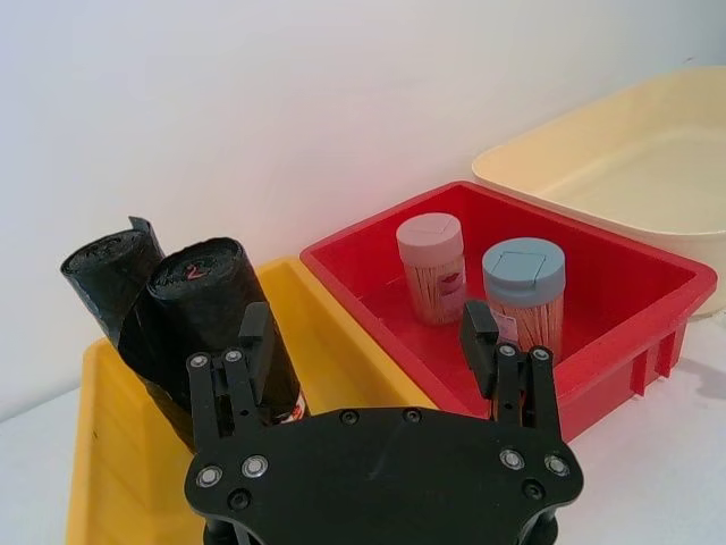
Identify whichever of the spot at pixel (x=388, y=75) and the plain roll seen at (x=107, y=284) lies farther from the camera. the spot at pixel (x=388, y=75)
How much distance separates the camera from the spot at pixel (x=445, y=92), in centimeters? approximately 49 centimeters
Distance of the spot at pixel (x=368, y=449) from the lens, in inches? approximately 4 inches
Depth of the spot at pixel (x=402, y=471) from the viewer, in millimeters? approximately 102 millimeters
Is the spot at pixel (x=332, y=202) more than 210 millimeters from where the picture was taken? yes
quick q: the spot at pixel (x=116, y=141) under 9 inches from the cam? no
